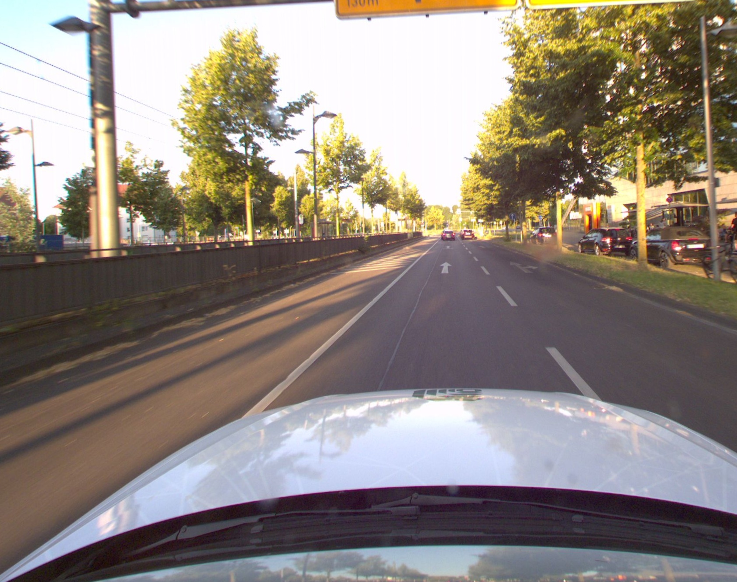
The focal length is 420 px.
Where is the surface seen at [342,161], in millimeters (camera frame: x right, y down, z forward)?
(-1279, -6695, 21944)

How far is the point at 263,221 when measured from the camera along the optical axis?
67.9 meters

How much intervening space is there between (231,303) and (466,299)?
512 centimetres

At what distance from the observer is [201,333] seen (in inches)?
301

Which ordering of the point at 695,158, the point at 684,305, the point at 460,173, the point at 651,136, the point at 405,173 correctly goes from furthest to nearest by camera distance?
the point at 460,173, the point at 405,173, the point at 651,136, the point at 695,158, the point at 684,305

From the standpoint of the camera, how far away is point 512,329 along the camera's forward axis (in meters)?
6.48

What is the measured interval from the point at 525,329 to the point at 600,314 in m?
1.90

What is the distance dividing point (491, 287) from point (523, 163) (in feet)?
30.9

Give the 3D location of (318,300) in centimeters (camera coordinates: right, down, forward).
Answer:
(-110, 17, 1053)

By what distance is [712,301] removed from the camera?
6.80 metres

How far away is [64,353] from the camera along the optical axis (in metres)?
6.20

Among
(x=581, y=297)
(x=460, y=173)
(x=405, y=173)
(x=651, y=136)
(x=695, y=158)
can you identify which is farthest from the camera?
(x=460, y=173)

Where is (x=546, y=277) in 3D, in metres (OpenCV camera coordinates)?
(5.89, -0.41, 13.29)

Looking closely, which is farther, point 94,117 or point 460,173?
point 460,173

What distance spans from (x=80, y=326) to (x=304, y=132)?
26.4ft

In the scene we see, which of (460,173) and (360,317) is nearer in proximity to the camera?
(360,317)

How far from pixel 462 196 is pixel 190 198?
34.5 m

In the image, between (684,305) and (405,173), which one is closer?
(684,305)

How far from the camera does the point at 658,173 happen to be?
13.3m

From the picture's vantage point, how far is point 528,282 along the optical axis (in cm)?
1194

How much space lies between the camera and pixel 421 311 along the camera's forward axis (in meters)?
8.34

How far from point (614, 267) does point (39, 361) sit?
13.6m

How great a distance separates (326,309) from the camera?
29.9ft
